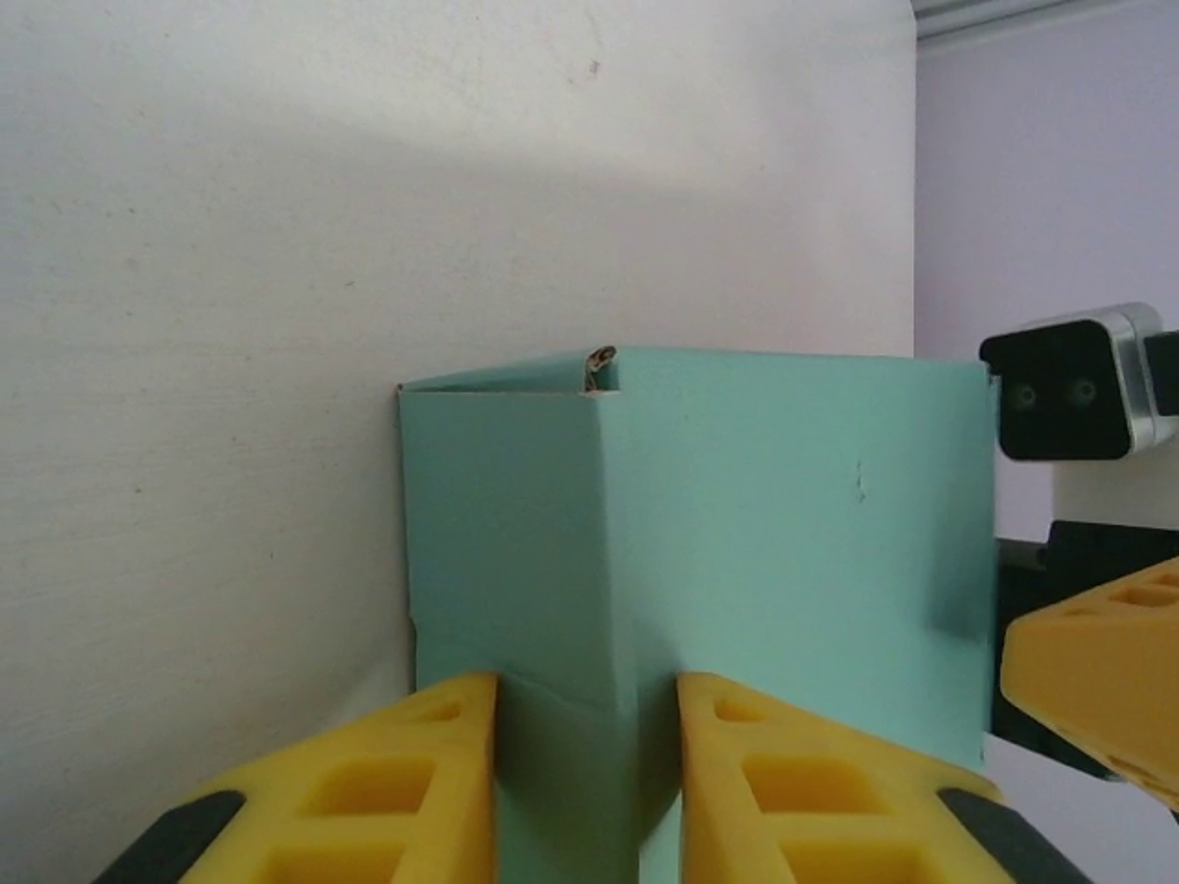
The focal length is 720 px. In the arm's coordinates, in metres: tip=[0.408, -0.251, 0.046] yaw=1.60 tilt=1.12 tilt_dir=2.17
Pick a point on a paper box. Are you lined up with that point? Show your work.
Paper box: pixel (793, 535)
Going straight down, the gripper lands at: (423, 677)
Error right in the image: about 0.032 m
Error up in the image: about 0.021 m
Image right, in the arm's axes = (cos(yaw), sin(yaw)) = (cos(1.60), sin(1.60)) = (-0.029, 1.000)
Image up, in the arm's axes = (-sin(yaw), cos(yaw)) = (-1.000, -0.029)
Move = error right * image right + error up * image up = 0.032 * (-0.029, 1.000) + 0.021 * (-1.000, -0.029) = (-0.022, 0.031) m
New position = tip + move = (0.408, -0.251) + (-0.022, 0.031) = (0.386, -0.220) m
Length of the move = sqrt((-0.022)^2 + 0.031^2) = 0.038 m
Lined up (within 0.02 m)? 0.038 >= 0.02, so no
